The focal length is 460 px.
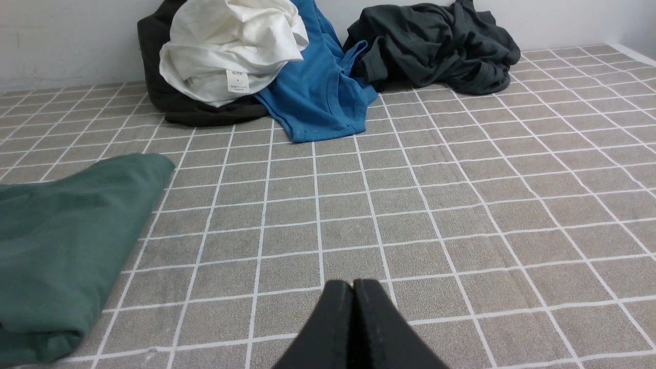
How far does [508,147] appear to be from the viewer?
0.490 metres

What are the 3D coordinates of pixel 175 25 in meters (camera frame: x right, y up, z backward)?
(-0.208, 0.213, -0.596)

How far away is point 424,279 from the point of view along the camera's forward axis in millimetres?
338

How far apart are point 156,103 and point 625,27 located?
713mm

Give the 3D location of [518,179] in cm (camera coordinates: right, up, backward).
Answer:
(17.1, 1.3, -44.0)

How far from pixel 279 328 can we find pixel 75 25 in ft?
2.046

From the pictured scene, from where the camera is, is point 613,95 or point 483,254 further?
point 613,95

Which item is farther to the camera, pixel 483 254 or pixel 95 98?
pixel 95 98

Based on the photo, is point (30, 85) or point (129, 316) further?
point (30, 85)

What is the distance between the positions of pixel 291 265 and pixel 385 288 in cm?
7.5

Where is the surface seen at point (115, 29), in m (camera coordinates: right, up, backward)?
(-0.335, 0.245, -0.703)

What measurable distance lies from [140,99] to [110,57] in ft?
0.365

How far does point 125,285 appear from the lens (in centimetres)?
35.2

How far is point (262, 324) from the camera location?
313 mm

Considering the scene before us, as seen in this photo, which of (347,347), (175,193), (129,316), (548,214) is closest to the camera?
(347,347)

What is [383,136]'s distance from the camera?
1.735ft

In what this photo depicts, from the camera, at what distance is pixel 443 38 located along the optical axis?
1.968ft

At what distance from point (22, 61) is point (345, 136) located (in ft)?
1.791

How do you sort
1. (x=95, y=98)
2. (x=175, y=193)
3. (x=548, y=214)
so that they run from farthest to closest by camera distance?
(x=95, y=98) > (x=175, y=193) > (x=548, y=214)

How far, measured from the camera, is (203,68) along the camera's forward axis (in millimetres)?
563

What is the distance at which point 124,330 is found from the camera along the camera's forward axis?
315mm

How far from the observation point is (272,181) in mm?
464

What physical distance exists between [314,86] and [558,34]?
41.7cm
